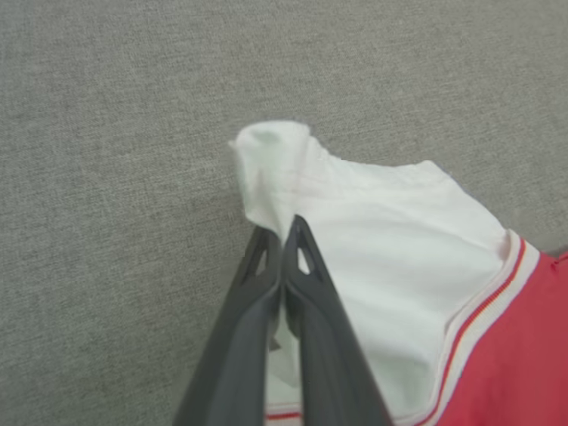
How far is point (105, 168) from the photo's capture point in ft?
0.494

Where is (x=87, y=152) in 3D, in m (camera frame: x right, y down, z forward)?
(-0.083, -0.026, 0.151)

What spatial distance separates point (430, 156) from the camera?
190mm

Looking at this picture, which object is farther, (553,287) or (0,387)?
(553,287)

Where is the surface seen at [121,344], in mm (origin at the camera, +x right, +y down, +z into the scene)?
(-61, 49, 136)

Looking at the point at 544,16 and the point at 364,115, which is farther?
the point at 544,16

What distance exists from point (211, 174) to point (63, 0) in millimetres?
118

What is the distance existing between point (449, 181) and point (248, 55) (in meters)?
0.115

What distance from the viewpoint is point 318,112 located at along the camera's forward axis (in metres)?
0.181

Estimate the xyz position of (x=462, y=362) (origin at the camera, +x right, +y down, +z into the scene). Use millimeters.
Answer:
(75, 62, 157)

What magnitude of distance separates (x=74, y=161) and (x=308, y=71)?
119 mm

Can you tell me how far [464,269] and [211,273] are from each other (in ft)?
0.347

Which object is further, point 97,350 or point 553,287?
point 553,287

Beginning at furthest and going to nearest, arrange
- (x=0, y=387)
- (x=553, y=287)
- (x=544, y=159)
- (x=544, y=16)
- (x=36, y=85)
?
(x=544, y=16) → (x=544, y=159) → (x=553, y=287) → (x=36, y=85) → (x=0, y=387)

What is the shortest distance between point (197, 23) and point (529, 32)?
0.704ft

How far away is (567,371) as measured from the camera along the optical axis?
17.2 centimetres

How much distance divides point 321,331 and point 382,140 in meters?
0.137

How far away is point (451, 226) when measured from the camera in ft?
0.538

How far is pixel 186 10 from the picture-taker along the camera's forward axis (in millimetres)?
184

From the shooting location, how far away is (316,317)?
0.072m

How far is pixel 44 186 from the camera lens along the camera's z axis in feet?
0.470

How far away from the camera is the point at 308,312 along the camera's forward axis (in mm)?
73

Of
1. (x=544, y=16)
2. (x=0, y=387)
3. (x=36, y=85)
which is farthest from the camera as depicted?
(x=544, y=16)
